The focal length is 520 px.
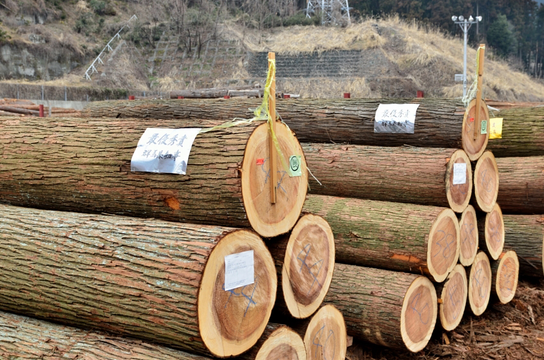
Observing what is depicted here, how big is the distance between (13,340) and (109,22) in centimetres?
3867

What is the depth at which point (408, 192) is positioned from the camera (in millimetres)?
4710

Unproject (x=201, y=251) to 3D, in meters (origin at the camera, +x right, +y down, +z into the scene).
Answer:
(-0.34, 0.35, 2.52)

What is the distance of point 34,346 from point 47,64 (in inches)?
1266

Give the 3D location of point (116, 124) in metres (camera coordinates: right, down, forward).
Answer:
(-1.07, -0.38, 3.59)

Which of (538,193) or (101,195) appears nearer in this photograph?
(101,195)

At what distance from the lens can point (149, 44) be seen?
37063 mm

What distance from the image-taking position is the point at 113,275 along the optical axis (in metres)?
2.69

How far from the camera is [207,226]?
9.22 ft

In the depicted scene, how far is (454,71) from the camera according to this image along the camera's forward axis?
30.9 m

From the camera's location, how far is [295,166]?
3.24 meters

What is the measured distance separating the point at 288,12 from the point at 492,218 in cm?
4297

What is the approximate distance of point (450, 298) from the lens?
15.7ft

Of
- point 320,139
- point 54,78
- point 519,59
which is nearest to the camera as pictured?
point 320,139

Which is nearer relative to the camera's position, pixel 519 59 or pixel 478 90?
pixel 478 90

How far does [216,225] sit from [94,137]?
1195 mm

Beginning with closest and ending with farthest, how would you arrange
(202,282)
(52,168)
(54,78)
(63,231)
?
(202,282), (63,231), (52,168), (54,78)

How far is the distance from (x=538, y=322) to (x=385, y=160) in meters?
2.50

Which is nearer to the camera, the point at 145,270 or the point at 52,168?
the point at 145,270

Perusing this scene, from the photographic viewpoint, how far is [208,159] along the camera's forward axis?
295 cm

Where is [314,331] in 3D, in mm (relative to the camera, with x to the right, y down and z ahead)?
(291, 1023, 3524)

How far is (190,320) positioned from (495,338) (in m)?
3.68

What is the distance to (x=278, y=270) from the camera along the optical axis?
3139mm
